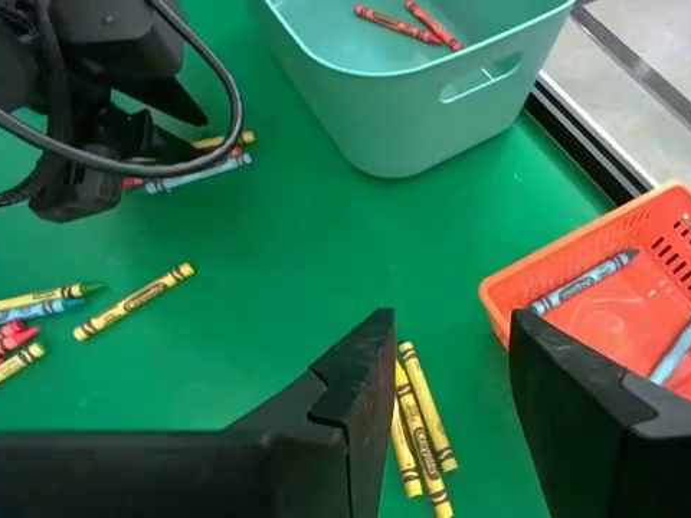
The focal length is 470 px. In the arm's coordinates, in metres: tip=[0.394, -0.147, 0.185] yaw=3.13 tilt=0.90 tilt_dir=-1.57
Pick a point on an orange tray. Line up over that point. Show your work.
Orange tray: pixel (651, 311)
Going straight down, the gripper lands at: (443, 449)
Offset right in the image ~ 0.137 m
Offset up in the image ~ 0.084 m
Image right, in the arm's axes = (cos(yaw), sin(yaw)) = (cos(3.13), sin(3.13)) = (-1.000, 0.012)
Image up, in the arm's axes = (-sin(yaw), cos(yaw)) = (-0.012, -1.000)
Move = offset right * image right + offset up * image up = 0.137 * (-1.000, 0.012) + 0.084 * (-0.012, -1.000) = (-0.138, -0.082) m
Target = tip + move = (0.394, -0.147) + (-0.138, -0.082) = (0.256, -0.229) m
Distance to move = sqrt((-0.138)**2 + (-0.082)**2) = 0.161 m
Already lined up (within 0.02 m)? 0.161 >= 0.02, so no
